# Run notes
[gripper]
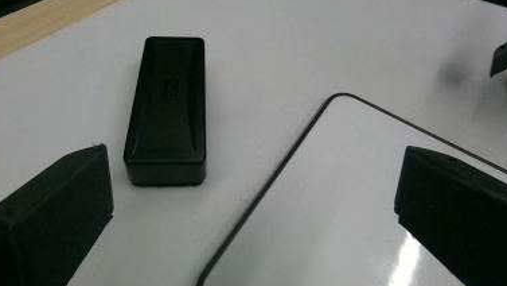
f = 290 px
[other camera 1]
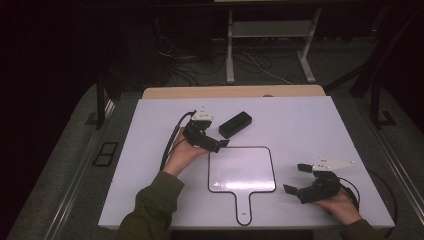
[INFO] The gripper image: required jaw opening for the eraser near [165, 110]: 5 cm
